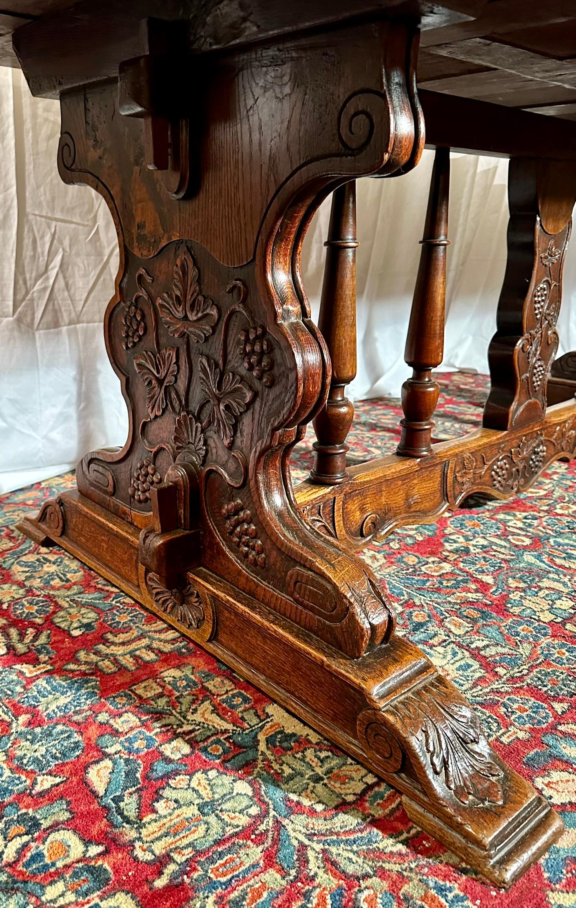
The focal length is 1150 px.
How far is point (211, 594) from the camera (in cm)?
125.9
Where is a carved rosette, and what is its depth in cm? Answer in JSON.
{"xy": [177, 602], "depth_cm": 131.1}
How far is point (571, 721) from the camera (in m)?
1.188
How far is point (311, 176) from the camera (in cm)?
107.5
